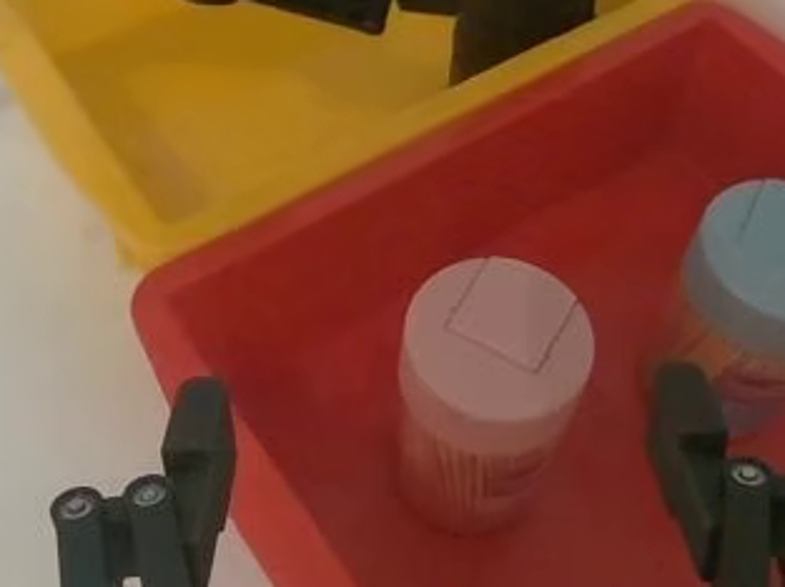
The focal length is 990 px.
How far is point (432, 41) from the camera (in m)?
0.429
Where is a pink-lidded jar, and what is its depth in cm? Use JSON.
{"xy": [495, 380], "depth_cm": 24.6}
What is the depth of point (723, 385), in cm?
29.4
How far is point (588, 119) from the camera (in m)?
0.352
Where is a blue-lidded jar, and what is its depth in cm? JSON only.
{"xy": [781, 284], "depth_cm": 26.8}
